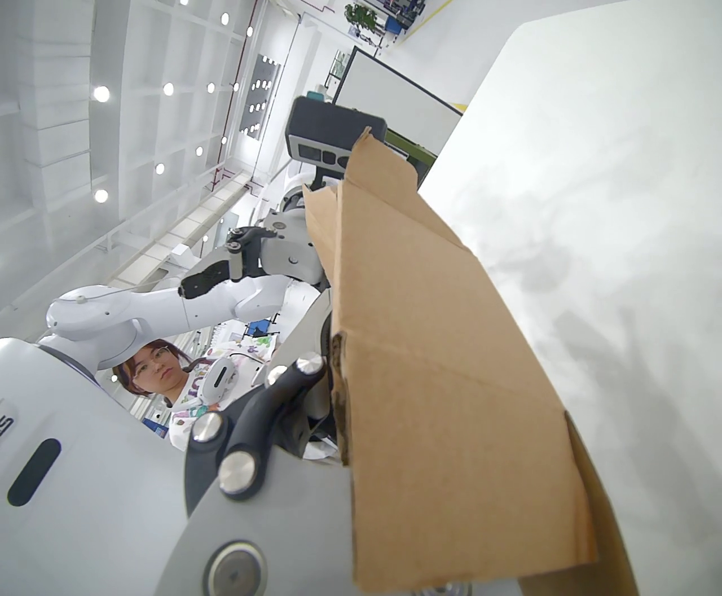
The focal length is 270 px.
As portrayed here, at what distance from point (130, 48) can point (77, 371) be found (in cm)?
510.0

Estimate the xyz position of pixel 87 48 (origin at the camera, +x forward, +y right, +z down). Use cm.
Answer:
(292.4, -334.8, -285.2)

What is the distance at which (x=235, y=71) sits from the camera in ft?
16.806

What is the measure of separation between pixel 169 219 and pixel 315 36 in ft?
13.750

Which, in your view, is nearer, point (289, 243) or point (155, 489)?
point (289, 243)

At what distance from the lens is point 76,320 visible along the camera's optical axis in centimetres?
38.9

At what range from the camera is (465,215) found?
383 millimetres

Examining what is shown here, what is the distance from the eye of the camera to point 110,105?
345.5 centimetres

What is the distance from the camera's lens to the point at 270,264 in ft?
0.775

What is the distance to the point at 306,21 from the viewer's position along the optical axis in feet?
14.239

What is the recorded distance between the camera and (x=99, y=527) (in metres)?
0.255

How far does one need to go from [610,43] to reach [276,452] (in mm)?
417

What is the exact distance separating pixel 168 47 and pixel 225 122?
1.876 m

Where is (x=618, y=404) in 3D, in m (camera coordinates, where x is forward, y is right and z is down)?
(0.157, 0.168, 0.081)

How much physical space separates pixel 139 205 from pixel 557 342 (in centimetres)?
587.3

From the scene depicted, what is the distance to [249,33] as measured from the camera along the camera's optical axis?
4.779 meters

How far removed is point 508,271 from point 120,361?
0.627m

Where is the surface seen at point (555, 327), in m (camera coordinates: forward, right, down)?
(0.215, 0.165, 0.041)

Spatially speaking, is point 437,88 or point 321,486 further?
point 437,88

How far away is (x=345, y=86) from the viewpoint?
1306 millimetres

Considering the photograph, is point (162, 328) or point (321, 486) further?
point (162, 328)

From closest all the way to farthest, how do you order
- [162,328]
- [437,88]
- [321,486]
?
1. [321,486]
2. [162,328]
3. [437,88]

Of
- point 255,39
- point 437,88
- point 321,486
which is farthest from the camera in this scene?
point 255,39
